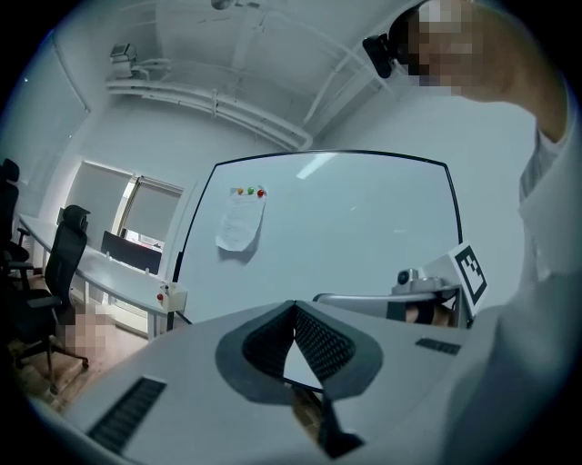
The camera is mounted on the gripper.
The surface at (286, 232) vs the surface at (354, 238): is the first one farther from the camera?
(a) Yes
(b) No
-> a
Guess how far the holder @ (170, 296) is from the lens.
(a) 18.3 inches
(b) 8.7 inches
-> a
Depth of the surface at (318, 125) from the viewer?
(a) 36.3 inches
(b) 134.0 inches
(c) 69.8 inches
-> c
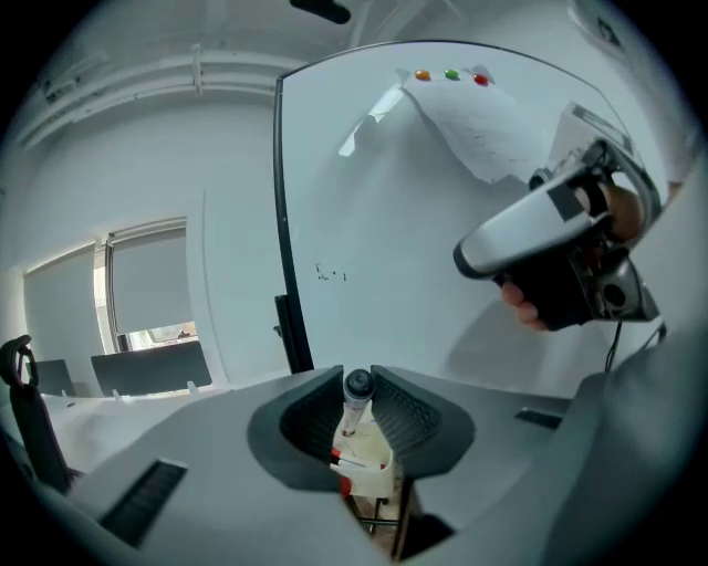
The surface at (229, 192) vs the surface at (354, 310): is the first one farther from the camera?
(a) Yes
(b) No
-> a
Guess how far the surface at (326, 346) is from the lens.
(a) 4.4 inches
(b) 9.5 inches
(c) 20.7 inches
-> b
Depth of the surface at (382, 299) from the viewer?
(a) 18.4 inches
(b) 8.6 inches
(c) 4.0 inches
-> b
